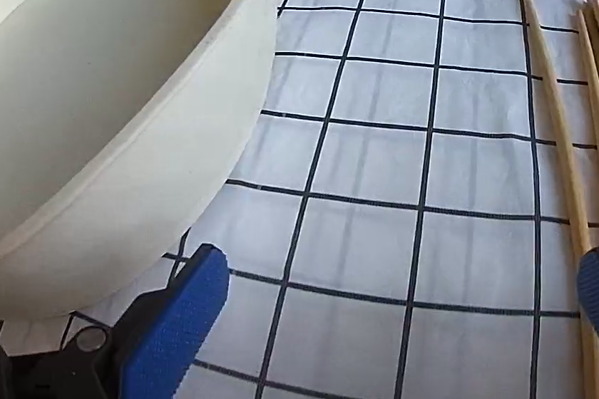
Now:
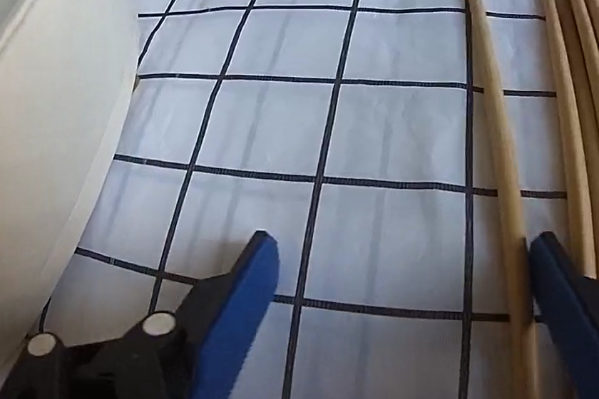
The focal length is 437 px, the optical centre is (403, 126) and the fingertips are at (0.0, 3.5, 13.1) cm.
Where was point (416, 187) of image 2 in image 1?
[499, 138]
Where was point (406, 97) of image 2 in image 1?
[486, 79]
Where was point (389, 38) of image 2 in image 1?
[470, 39]
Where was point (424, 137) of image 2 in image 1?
[501, 104]
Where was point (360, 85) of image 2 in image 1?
[453, 70]
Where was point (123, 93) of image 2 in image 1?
[268, 69]
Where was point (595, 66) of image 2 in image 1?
out of view
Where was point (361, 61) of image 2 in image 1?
[451, 54]
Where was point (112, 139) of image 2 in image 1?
[259, 103]
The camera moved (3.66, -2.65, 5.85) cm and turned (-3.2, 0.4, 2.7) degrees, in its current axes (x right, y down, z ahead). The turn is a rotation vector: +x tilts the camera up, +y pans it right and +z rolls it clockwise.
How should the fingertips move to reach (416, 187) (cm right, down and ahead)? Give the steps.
Same point in image 1: (499, 138)
Lens distortion: small
Corrected for the turn = (499, 138) rotated by (3.2, -0.4, -2.7) degrees = (496, 109)
Disparity in x = 496 − 416 = 80 px
Pixels from centre = 496 − 403 = 93 px
Depth = (focal length × move right − pixels from centre × move ahead) ÷ disparity = (437 × 3.66 − 93 × 5.85) ÷ 80 = (1599.42 − 544.05) ÷ 80 = 1055.37 ÷ 80 = 13.2 cm
Right of the camera = (x − centre x) × depth ÷ focal length = (416 − 403) × 13.2 ÷ 437 = 0.4 cm
Down from the camera = (y − centre y) × depth ÷ focal length = (187 − 126) × 13.2 ÷ 437 = 1.8 cm
From the fingertips = (right, down, depth) − fingertips = (0.4, 1.8, 13.2) − (0.0, 3.5, 13.1) = (0.4, -1.7, 0.1) cm
If I closed now, would that point be between the fingertips? maybe
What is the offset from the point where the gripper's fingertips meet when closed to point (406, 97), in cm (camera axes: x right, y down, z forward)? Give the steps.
Same point in image 1: (486, 79)
Lens distortion: small
Corrected for the turn = (486, 79) rotated by (3.2, -0.4, -2.7) degrees = (481, 50)
Disparity in x = 481 − 406 = 75 px
Pixels from centre = 481 − 403 = 78 px
Depth = (focal length × move right − pixels from centre × move ahead) ÷ disparity = (437 × 3.66 − 78 × 5.85) ÷ 75 = (1599.42 − 456.3) ÷ 75 = 1143.12 ÷ 75 = 15.2 cm
Right of the camera = (x − centre x) × depth ÷ focal length = (406 − 403) × 15.2 ÷ 437 = 0.1 cm
Down from the camera = (y − centre y) × depth ÷ focal length = (97 − 126) × 15.2 ÷ 437 = -1.0 cm
From the fingertips = (right, down, depth) − fingertips = (0.1, -1.0, 15.2) − (0.0, 3.5, 13.1) = (0.1, -4.5, 2.1) cm
If I closed now, would that point be between the fingertips? no
